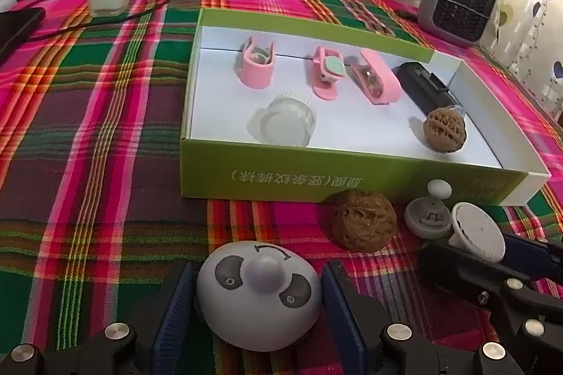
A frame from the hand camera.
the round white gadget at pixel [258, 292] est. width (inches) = 1.7
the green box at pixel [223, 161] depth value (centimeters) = 13.1
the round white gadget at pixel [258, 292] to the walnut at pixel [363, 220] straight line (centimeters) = 5.5
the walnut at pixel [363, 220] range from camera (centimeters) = 13.2
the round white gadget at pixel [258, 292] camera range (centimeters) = 10.5
